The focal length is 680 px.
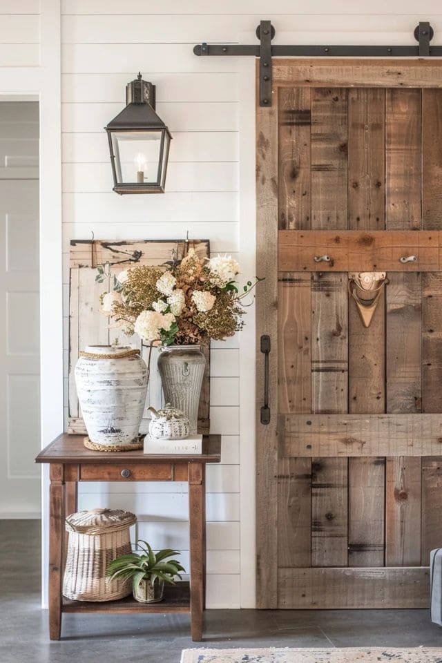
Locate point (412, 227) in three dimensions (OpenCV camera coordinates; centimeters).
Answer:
(85, -46, 303)

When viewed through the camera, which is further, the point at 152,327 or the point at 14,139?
the point at 14,139

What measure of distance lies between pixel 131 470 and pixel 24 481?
2.05m

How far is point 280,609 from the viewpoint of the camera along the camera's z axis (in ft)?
9.89

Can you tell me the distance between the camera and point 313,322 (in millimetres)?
3033

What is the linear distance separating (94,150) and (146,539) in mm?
1753

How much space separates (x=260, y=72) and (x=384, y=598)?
2.39 meters

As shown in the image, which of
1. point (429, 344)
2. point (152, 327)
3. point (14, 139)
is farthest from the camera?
point (14, 139)

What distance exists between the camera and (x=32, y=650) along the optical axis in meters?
2.62

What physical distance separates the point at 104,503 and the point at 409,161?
6.73 ft

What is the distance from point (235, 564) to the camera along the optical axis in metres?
3.04

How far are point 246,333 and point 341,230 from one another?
63cm

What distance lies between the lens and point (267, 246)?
3.01m

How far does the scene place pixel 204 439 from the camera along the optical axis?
9.53 ft

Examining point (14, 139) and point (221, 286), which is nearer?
point (221, 286)

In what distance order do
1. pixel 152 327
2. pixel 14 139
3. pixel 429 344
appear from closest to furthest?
pixel 152 327 < pixel 429 344 < pixel 14 139

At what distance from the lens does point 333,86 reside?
302cm

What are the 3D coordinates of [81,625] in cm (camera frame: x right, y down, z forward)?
(-58, 122, 283)

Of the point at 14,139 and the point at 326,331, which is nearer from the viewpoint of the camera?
the point at 326,331

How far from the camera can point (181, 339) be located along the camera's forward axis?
9.12ft

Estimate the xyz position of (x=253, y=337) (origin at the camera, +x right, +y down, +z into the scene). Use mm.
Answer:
(142, 26, 3018)

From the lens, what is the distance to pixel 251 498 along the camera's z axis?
3027 millimetres

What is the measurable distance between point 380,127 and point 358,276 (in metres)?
0.67
